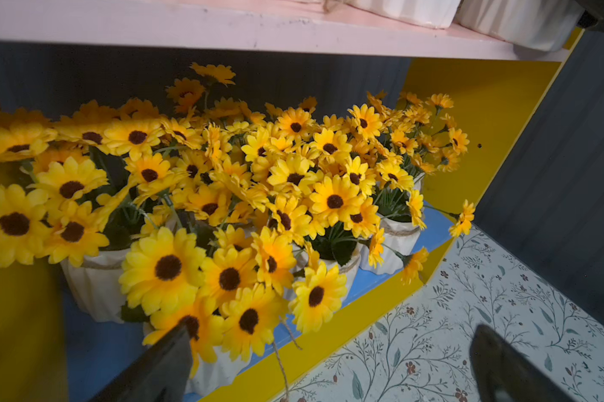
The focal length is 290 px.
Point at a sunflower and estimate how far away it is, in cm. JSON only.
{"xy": [10, 211], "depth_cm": 14.4}
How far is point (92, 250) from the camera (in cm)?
17.5
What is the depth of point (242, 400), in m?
0.305
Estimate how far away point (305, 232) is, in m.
0.202
